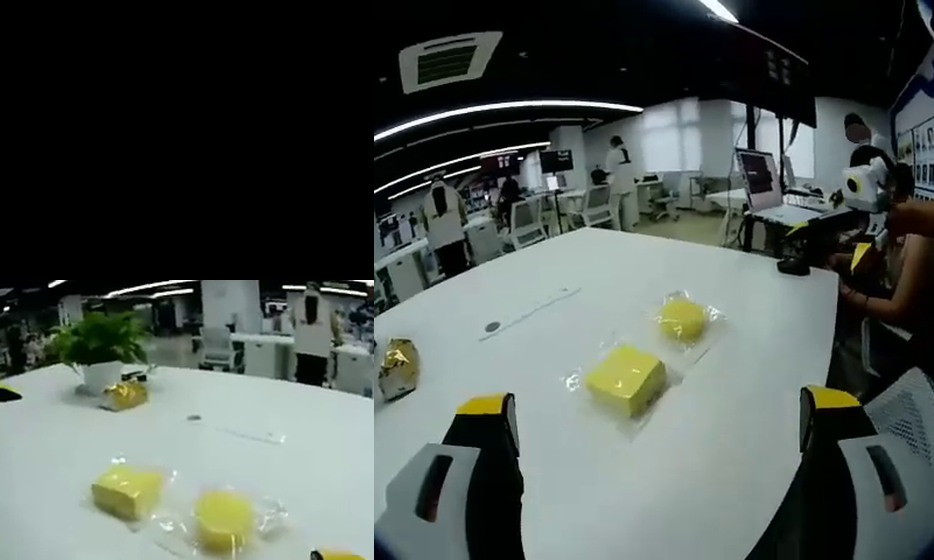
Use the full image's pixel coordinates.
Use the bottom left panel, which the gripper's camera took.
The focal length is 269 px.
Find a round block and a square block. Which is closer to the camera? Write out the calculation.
Round block: pixel (226, 518), depth ≈ 30.8 cm
Square block: pixel (127, 489), depth ≈ 38.1 cm
Compare the depths: 30.8 < 38.1
Closer: round block
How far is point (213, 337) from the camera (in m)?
3.328
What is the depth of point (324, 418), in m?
0.651
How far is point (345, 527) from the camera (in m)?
0.297
